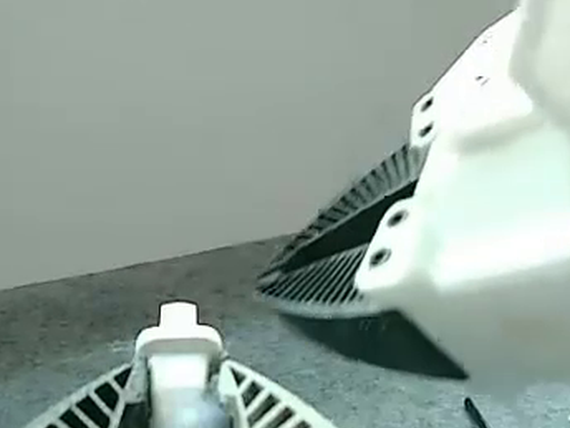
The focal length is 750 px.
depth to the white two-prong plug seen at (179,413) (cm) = 11.9
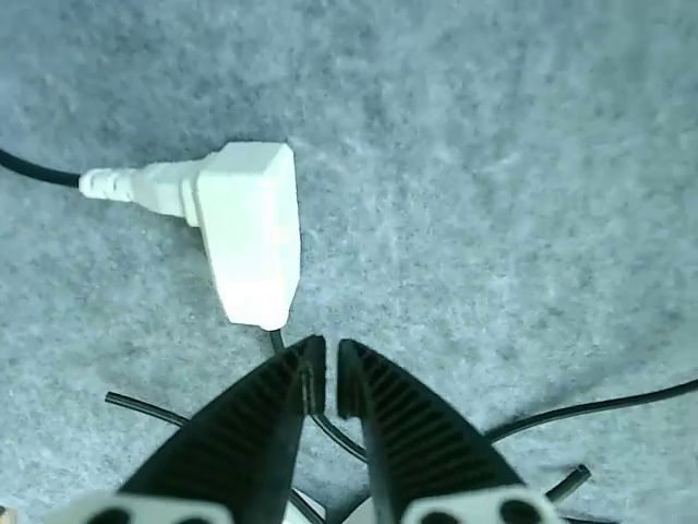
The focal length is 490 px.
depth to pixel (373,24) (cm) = 13.0
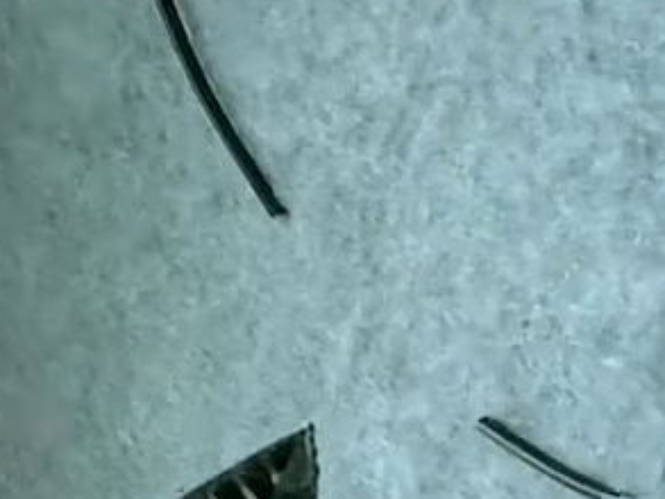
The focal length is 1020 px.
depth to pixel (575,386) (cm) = 23.4
